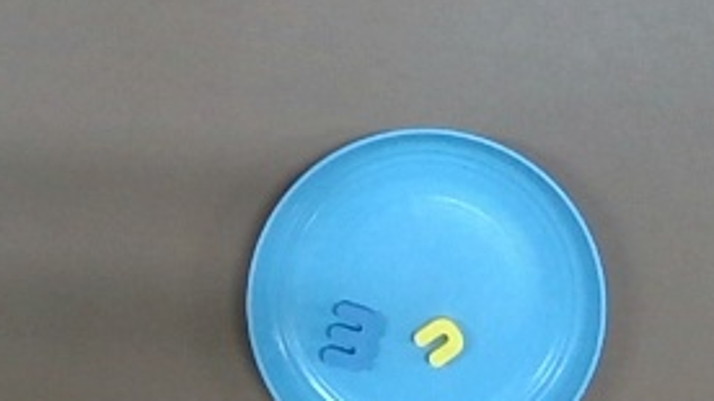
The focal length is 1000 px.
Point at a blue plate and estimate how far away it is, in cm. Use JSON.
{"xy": [428, 275], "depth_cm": 56.5}
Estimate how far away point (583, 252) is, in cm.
54.9
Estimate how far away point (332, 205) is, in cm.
56.1
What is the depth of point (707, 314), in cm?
56.5
